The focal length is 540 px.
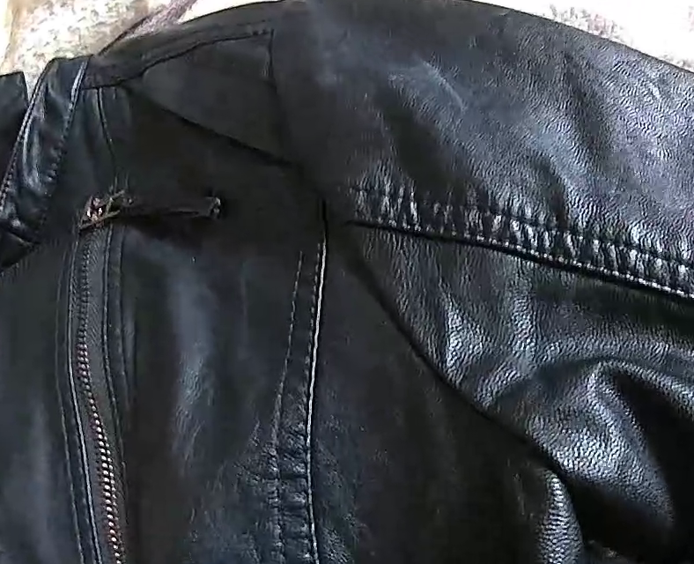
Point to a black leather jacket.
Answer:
[431,385]

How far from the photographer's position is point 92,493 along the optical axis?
15.4 centimetres

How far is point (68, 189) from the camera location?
0.225 meters

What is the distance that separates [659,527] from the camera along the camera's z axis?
0.263 ft

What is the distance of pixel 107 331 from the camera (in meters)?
0.180

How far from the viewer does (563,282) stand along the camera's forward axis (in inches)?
4.25

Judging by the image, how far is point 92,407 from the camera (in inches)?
6.61
